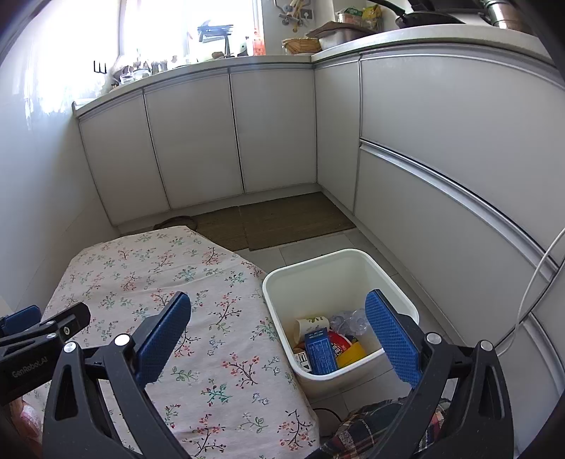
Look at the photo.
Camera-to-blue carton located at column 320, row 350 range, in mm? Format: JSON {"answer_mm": 405}
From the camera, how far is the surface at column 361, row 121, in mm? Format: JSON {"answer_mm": 638}
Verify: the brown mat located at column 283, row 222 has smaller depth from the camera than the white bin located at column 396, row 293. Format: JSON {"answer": false}
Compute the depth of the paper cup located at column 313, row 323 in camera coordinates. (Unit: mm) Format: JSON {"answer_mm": 473}
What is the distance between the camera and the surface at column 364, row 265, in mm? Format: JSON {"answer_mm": 415}
